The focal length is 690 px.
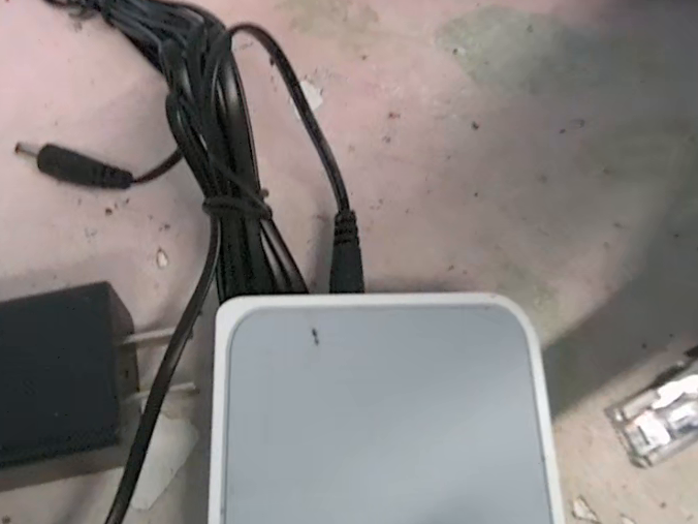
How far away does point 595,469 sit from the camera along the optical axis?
0.540ft

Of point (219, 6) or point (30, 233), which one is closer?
point (30, 233)

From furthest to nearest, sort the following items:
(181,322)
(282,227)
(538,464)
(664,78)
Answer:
1. (664,78)
2. (282,227)
3. (181,322)
4. (538,464)

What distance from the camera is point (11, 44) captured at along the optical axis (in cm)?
20.6

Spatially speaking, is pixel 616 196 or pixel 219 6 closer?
pixel 616 196

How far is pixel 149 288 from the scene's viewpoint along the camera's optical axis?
178 mm

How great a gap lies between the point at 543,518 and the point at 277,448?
0.054 m

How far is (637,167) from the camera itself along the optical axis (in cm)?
19.6

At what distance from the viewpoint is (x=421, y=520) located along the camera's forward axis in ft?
0.450

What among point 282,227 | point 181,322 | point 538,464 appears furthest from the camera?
point 282,227

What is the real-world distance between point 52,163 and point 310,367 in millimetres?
92

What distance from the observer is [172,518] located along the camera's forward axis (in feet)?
0.514

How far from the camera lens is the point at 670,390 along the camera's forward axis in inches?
5.33

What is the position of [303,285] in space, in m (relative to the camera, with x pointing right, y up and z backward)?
(-0.012, -0.006, -0.168)

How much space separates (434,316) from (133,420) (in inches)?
2.81

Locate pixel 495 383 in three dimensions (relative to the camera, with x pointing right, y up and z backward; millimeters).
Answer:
(30, -24, -148)

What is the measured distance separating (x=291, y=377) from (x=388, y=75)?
0.320ft

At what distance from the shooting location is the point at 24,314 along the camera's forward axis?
147 millimetres

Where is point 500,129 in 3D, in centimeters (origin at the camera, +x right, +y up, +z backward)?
(4.2, 3.4, -20.0)

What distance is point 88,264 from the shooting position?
0.590 ft

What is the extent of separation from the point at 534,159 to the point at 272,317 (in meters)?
0.090

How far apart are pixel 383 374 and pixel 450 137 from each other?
3.04 inches
